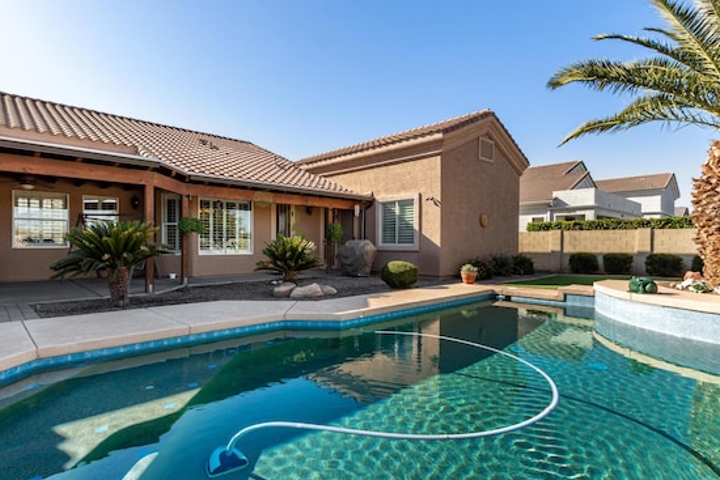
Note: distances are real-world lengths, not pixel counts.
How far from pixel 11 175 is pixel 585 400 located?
1488 centimetres

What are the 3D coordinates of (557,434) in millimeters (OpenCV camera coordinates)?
(2080, 2070, 4266)

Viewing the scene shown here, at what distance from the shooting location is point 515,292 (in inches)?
499

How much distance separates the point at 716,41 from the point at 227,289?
13.5 meters

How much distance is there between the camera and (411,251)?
51.4ft

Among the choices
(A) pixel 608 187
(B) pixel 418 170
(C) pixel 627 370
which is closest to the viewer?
(C) pixel 627 370

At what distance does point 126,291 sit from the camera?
8482mm

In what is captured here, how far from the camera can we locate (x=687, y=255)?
17873mm

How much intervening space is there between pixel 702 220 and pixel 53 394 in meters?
13.9

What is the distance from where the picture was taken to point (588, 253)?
19559mm

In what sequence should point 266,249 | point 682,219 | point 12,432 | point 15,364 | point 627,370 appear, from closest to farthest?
point 12,432 → point 15,364 → point 627,370 → point 266,249 → point 682,219

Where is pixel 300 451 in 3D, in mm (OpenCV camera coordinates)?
(-577, 2036, 3724)

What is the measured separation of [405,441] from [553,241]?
63.8ft

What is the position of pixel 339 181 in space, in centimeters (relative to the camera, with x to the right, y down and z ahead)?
(-99, -279, 1868)

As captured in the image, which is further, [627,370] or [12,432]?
[627,370]

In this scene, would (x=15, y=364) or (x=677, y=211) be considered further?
(x=677, y=211)

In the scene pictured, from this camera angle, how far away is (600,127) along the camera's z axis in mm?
11097

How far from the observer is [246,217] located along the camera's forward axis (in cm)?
1522

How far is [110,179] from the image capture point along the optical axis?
935cm

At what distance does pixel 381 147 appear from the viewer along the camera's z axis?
16.3 m

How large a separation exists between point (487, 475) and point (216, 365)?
4130 mm

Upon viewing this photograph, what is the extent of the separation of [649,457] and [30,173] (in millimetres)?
11399

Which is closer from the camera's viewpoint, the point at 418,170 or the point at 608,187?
the point at 418,170
